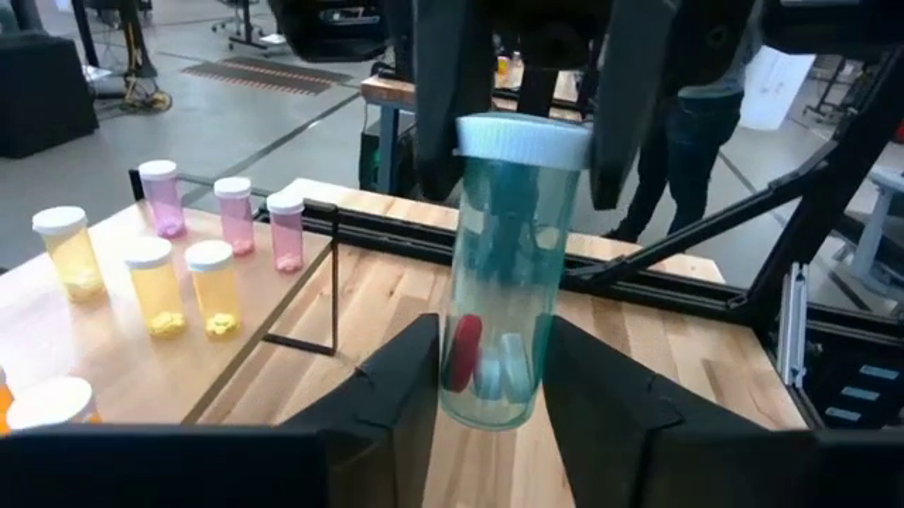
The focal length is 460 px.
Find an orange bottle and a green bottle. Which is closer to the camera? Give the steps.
Orange bottle: at (34, 402), depth ≈ 17.8 cm
Green bottle: at (504, 275), depth ≈ 9.3 cm
Depths: 9.3 < 17.8
Closer: green bottle
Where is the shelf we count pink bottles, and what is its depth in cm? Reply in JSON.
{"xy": [226, 212], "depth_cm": 35.9}
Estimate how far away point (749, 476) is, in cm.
4.4
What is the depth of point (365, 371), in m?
0.074
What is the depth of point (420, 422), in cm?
7.4
